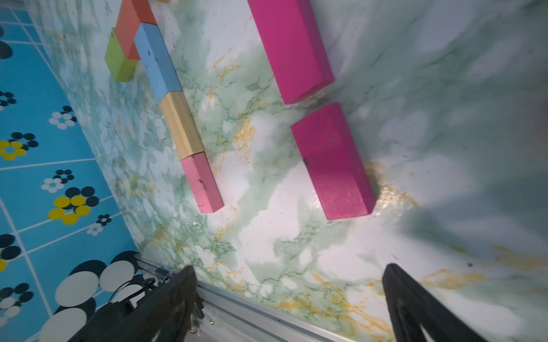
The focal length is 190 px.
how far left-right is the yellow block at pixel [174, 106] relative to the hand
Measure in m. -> Left: 0.110 metres
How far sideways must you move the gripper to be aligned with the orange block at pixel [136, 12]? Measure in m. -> Left: 0.139 metres
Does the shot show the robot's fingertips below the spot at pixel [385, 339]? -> No
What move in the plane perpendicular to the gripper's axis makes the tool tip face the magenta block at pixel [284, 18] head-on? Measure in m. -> Left: 0.001 metres, up: 0.108 metres
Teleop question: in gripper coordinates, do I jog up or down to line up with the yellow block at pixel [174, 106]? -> Up
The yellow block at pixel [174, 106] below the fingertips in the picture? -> No
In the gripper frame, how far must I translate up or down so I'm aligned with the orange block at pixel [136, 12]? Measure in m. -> Up: 0.129 metres
